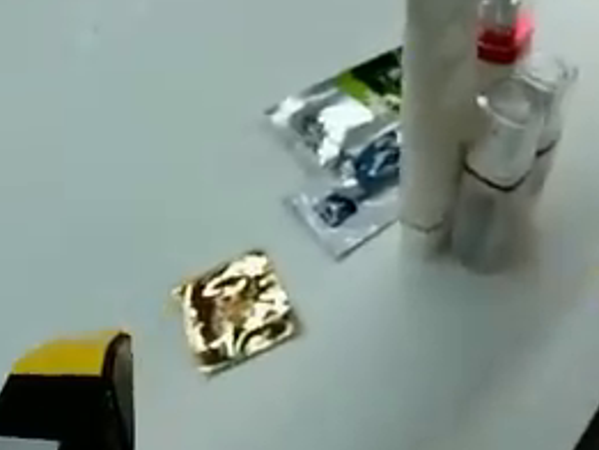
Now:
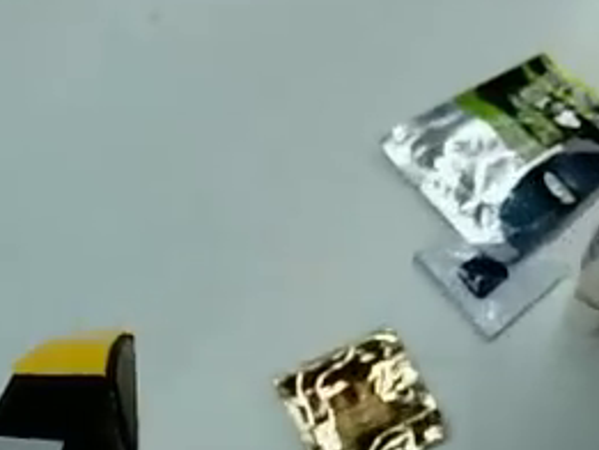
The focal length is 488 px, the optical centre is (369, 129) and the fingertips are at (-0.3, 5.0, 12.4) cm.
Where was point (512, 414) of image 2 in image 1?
[354, 316]
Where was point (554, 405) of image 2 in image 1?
[388, 308]
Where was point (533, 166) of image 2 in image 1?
[389, 129]
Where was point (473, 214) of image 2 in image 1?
[334, 165]
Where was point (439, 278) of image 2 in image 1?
[301, 213]
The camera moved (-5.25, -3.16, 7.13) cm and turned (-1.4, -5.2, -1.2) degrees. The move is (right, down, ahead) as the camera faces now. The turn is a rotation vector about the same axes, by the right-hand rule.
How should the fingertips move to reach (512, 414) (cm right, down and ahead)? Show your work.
Match in image 1: (354, 316)
Lens distortion: too large to triangulate
Estimated depth ≈ 18.7 cm
Right of the camera ≈ 6.5 cm
Down from the camera ≈ 12.9 cm
From the fingertips = (right, down, depth) − fingertips = (6.5, 12.9, 18.7) − (-0.3, 5.0, 12.4) = (6.8, 7.9, 6.3) cm
Between the fingers? no
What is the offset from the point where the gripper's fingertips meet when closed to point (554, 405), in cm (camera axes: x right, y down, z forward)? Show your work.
Match in image 1: (388, 308)
Lens distortion: too large to triangulate
Estimated depth ≈ 18.8 cm
Right of the camera ≈ 8.5 cm
Down from the camera ≈ 12.8 cm
From the fingertips = (right, down, depth) − fingertips = (8.5, 12.8, 18.8) − (-0.3, 5.0, 12.4) = (8.8, 7.8, 6.4) cm
Between the fingers? no
